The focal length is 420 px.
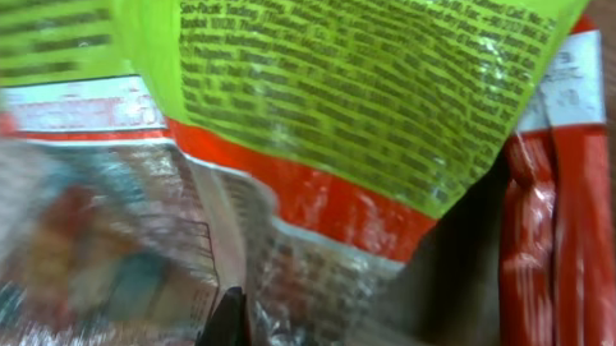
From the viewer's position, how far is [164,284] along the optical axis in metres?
0.115

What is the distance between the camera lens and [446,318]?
145mm

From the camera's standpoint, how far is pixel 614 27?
0.400ft

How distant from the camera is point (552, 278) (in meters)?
0.119

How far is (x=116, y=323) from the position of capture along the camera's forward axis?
0.369 feet

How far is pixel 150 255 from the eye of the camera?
11.7cm

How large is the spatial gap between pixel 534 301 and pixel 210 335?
93mm

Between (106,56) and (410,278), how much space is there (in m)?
0.112

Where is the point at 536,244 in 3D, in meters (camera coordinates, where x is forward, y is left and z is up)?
(0.120, -0.062, -0.020)

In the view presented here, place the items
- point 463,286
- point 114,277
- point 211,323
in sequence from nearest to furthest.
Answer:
point 211,323, point 114,277, point 463,286

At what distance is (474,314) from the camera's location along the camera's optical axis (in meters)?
0.145

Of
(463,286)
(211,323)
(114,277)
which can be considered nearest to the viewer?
(211,323)

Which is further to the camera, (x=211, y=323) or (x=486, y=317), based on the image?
(x=486, y=317)

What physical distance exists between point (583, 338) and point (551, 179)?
0.042 metres

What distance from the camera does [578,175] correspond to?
0.117m

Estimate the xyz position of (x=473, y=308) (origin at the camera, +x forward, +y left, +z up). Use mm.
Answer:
(144, -55, -45)

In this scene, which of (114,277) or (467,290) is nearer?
(114,277)

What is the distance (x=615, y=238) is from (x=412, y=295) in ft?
0.216

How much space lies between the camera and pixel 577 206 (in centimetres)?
11.7

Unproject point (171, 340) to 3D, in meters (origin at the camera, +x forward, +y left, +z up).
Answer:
(0.112, 0.037, -0.046)

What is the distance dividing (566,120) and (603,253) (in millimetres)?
36

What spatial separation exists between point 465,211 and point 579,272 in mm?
32
